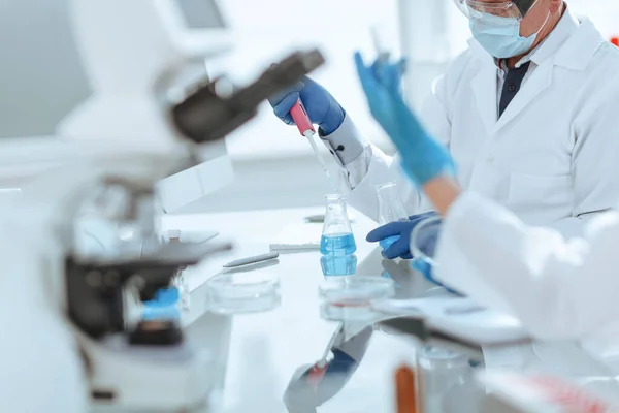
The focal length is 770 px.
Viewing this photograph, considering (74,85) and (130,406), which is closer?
(130,406)

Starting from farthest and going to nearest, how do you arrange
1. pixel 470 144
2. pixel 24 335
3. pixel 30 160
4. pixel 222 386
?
1. pixel 30 160
2. pixel 470 144
3. pixel 222 386
4. pixel 24 335

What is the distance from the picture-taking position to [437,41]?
353cm

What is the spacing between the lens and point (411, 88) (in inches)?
141

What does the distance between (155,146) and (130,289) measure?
242 mm

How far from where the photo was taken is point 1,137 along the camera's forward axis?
3469mm

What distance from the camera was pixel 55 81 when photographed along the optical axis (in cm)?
345

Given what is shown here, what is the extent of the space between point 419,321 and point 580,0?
8.38 feet

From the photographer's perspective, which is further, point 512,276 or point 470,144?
point 470,144

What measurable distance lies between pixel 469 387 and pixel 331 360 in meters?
0.22

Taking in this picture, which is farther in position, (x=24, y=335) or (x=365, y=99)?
(x=365, y=99)

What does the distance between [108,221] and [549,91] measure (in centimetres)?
126

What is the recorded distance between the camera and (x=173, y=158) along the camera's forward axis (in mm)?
966

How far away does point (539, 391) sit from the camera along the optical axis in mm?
848

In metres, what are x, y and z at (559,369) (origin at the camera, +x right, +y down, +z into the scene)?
(0.43, 0.28, 1.33)

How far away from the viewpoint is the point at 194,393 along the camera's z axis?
3.08ft

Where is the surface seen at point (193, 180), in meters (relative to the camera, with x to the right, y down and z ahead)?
(-0.27, -0.06, 1.80)

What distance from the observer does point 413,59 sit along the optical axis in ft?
11.6

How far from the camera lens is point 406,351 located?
1155 mm

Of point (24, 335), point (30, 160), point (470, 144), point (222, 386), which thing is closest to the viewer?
point (24, 335)

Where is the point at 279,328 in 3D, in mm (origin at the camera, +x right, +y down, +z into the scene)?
(-52, 208, 1312)

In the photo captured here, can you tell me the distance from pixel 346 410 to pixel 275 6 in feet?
8.70

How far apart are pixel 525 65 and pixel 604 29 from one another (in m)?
1.56
